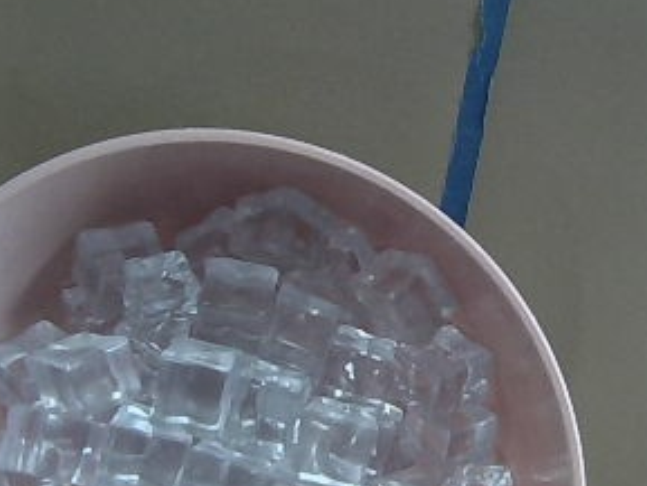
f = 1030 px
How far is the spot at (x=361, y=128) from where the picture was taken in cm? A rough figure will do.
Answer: 37
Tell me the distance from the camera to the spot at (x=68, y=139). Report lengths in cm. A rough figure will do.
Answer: 38
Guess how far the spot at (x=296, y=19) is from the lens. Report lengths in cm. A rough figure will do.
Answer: 37
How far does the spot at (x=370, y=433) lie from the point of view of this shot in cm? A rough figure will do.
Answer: 31
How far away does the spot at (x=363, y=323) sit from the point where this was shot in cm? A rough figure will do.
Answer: 32
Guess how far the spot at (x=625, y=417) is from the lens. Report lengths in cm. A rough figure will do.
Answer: 36
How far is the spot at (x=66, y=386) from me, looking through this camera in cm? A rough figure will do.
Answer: 32
